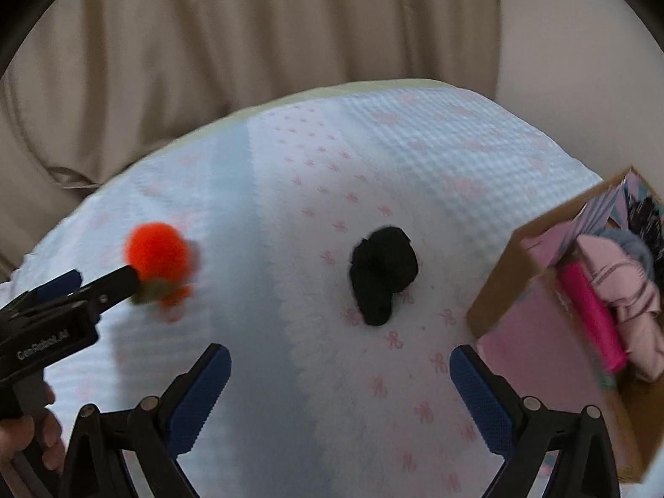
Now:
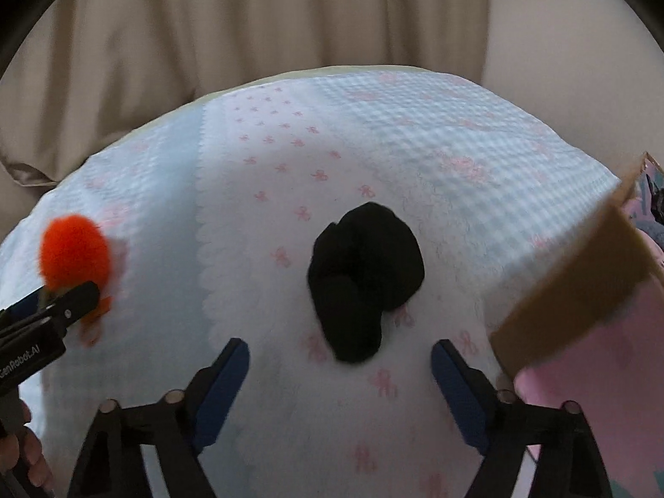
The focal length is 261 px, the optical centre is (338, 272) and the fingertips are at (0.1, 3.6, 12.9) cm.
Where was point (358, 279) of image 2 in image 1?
[378, 274]
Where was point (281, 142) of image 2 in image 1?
[320, 166]
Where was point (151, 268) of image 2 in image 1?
[225, 264]
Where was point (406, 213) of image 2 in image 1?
[414, 228]
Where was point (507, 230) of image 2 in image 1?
[490, 239]
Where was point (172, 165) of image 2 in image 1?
[228, 180]
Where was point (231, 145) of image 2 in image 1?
[278, 165]
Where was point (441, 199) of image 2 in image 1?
[441, 216]
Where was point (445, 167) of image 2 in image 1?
[448, 188]
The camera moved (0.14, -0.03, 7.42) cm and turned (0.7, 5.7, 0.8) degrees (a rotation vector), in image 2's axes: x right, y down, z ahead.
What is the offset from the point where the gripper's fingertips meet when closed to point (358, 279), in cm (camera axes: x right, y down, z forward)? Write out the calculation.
In image 1: (378, 274)
Lens distortion: small
Without the rotation = (378, 274) rotated by (-0.7, -5.7, -0.8) degrees = (352, 277)
Parallax in x = 352 - 358 = -6 px, too small to triangulate
Depth ≈ 11.4 cm
Right of the camera = (x - centre x) · depth / focal length = (358 - 338) · 11.4 / 261 = 0.9 cm
Down from the camera = (y - centre y) · depth / focal length = (279 - 272) · 11.4 / 261 = 0.3 cm
From the fingertips = (right, down, depth) - fingertips = (0.9, 0.3, 11.4) - (0.1, 3.6, 12.9) = (0.8, -3.3, -1.5) cm
Between the fingers? no
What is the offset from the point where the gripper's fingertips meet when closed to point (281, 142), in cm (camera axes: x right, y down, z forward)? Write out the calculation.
In image 1: (320, 166)
Lens distortion: too large to triangulate
Depth ≈ 22.9 cm
Right of the camera ≈ -5.6 cm
Down from the camera ≈ -12.8 cm
From the fingertips = (right, down, depth) - fingertips = (-5.6, -12.8, 22.9) - (0.1, 3.6, 12.9) = (-5.7, -16.4, 10.0) cm
Between the fingers? no
